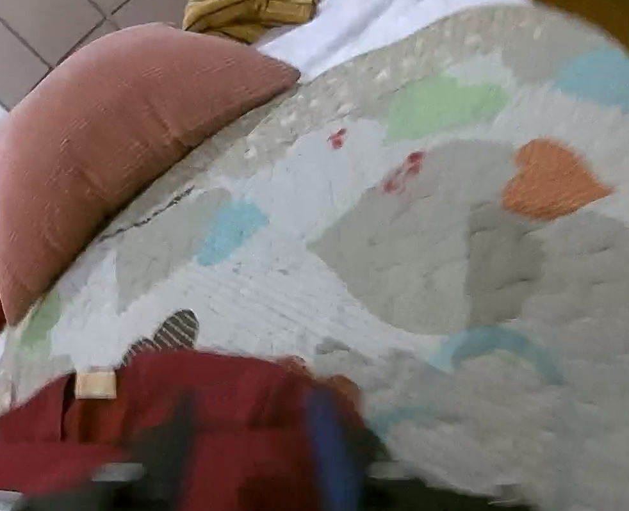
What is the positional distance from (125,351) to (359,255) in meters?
0.182

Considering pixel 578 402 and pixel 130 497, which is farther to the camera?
pixel 578 402

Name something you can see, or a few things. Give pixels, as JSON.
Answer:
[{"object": "garment", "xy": [219, 483]}]

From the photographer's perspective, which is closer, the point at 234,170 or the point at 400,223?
the point at 400,223

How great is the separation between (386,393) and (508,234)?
3.65 inches

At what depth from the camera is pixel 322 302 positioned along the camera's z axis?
0.660 ft

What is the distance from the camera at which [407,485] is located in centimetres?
7.5

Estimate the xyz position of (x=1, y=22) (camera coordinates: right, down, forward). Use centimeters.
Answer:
(-137.5, -116.9, 116.0)

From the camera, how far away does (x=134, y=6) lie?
53.73 inches

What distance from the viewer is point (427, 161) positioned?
8.85 inches

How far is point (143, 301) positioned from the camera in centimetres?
27.8

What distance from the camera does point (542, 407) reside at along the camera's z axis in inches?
4.84

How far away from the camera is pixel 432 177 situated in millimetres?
215

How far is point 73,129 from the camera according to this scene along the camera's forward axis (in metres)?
0.331

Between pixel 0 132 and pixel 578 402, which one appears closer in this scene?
pixel 578 402

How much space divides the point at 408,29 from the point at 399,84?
0.115 m

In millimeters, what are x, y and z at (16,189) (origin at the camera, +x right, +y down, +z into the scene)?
(-313, -79, 330)

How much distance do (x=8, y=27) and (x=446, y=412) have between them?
6.991 ft
